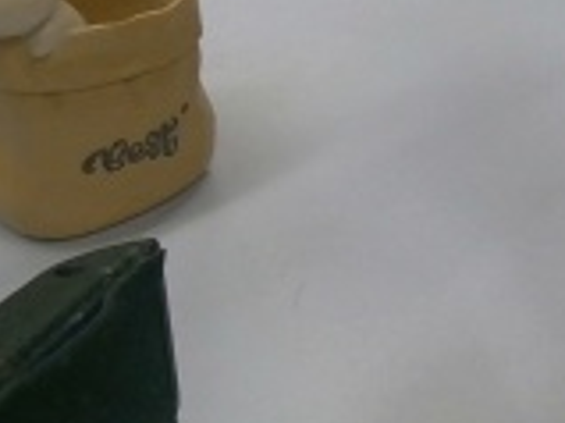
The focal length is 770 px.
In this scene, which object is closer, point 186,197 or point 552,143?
point 186,197

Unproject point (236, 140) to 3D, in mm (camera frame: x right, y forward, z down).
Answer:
(-17, 329, -29)

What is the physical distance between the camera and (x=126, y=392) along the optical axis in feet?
0.261

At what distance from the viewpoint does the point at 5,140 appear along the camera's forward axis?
261mm

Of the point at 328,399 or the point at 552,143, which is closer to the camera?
the point at 328,399

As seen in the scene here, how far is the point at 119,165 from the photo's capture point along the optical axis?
0.270 metres

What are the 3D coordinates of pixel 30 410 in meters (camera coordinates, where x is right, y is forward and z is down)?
(-0.019, 0.066, 0.016)

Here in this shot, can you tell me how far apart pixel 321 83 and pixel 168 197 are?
0.331 feet

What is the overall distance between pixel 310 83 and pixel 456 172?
85 millimetres

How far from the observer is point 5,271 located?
0.277m

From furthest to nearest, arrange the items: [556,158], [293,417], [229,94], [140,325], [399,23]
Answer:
[399,23]
[229,94]
[556,158]
[293,417]
[140,325]

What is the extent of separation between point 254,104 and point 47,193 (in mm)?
108

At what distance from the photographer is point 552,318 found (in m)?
0.258

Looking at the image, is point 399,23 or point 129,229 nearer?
point 129,229

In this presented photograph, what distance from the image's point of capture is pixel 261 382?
0.242m

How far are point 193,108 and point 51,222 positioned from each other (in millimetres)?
60

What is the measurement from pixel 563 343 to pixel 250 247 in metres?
0.115

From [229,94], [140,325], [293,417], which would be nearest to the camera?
[140,325]

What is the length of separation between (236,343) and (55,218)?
0.074 m

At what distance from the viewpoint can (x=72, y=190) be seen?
0.269m

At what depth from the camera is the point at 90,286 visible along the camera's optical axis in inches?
3.06

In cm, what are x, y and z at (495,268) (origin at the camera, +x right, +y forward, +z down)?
(7.8, 27.5, 2.1)

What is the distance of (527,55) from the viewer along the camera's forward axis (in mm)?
384
